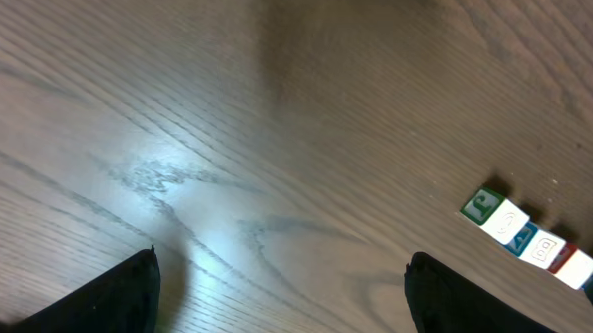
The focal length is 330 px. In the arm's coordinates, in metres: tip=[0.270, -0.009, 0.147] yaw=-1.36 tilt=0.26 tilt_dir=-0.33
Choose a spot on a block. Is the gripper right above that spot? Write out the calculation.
Block: pixel (491, 211)
Spot straight below the gripper: (254, 149)
Error right in the image ≈ 0.185 m
Error up in the image ≈ -0.048 m
Image right, in the arm's axes = (cos(yaw), sin(yaw)) = (cos(-1.36), sin(-1.36)) = (0.209, -0.978)
Image up, in the arm's axes = (-sin(yaw), cos(yaw)) = (0.978, 0.209)
Move = error right × image right + error up × image up = 0.185 × (0.209, -0.978) + (-0.048) × (0.978, 0.209) = (-0.008, -0.191) m
Target = tip + move = (0.270, -0.009) + (-0.008, -0.191) = (0.262, -0.200) m
Length of the move = √((-0.008)² + (-0.191)²) = 0.191 m
Lined up (within 0.02 m)? 0.191 ≥ 0.02, so no
